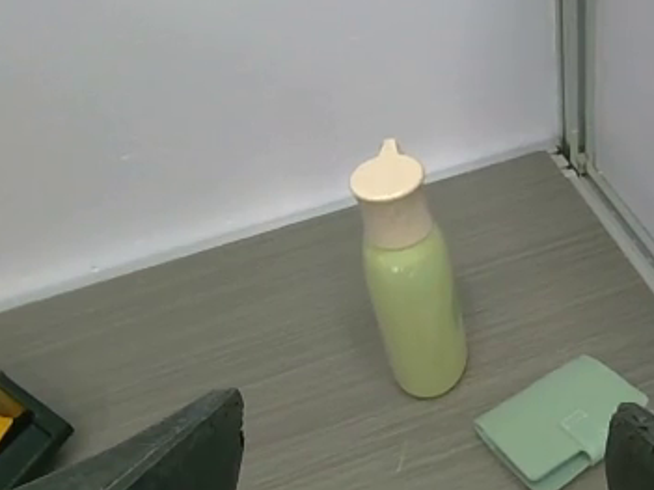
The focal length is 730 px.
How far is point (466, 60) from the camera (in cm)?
71.6
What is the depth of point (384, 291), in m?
0.49
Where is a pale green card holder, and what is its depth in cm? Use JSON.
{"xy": [548, 431], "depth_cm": 49.9}
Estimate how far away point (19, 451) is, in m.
0.53
